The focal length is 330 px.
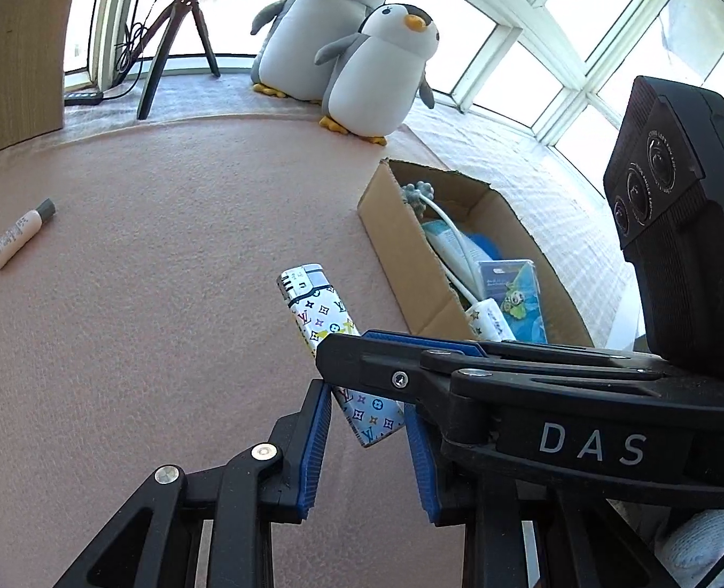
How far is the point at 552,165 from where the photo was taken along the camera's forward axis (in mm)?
1048

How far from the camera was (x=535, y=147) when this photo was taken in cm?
110.2

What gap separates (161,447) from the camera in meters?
0.142

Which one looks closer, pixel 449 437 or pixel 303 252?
pixel 449 437

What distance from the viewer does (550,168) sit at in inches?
38.28

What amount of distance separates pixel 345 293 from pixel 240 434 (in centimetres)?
13.5

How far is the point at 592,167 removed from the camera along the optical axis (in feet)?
3.826

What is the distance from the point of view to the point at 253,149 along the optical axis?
32.3 centimetres

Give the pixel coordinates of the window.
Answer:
[606,18]

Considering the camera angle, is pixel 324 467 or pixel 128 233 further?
pixel 128 233

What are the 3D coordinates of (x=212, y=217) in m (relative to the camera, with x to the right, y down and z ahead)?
(-0.125, -0.065, 0.250)

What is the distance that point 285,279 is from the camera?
0.141 metres

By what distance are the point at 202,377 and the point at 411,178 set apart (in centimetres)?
25.9

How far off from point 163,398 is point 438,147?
574 millimetres

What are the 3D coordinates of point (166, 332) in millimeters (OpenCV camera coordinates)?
(-124, 24, 182)

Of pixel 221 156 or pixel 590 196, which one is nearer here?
pixel 221 156

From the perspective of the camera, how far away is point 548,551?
1.94 inches

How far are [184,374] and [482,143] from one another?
2.616ft
